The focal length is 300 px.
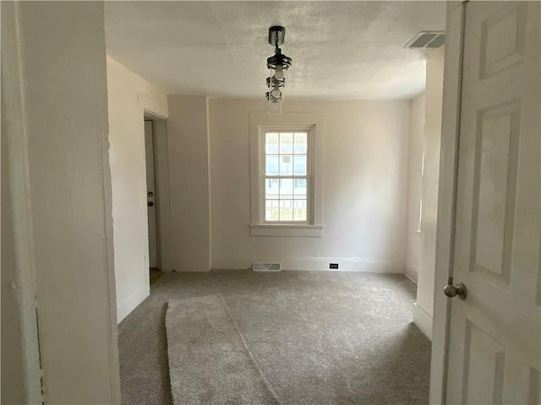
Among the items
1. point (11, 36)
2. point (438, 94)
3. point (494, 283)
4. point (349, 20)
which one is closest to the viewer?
point (11, 36)

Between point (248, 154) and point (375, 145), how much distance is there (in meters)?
1.75

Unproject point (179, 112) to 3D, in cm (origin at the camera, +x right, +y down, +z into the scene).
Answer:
(-119, -118, 388)

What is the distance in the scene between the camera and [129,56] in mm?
2488

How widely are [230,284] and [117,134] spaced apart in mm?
2105

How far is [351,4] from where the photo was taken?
1715 millimetres

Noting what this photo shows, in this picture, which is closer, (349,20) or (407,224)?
(349,20)

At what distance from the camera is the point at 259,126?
407cm

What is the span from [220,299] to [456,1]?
3030mm

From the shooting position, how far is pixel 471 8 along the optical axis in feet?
3.67

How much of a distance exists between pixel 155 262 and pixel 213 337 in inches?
82.7

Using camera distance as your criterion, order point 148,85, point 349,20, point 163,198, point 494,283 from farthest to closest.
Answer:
point 163,198 > point 148,85 > point 349,20 > point 494,283

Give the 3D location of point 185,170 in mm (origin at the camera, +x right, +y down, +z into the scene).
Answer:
(-1136, -424, 3955)

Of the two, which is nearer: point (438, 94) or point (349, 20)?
point (349, 20)

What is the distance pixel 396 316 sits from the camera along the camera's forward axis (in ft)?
9.44

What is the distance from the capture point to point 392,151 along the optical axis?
13.2 feet

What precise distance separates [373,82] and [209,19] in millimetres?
2029

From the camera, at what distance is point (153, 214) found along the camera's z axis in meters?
4.07

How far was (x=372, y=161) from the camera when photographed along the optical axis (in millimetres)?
4066

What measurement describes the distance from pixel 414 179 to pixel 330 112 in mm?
1424

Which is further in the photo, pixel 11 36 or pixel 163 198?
pixel 163 198

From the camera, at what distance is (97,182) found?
0.54 m

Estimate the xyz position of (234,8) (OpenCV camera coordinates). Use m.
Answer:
(-0.21, -1.15, 1.75)
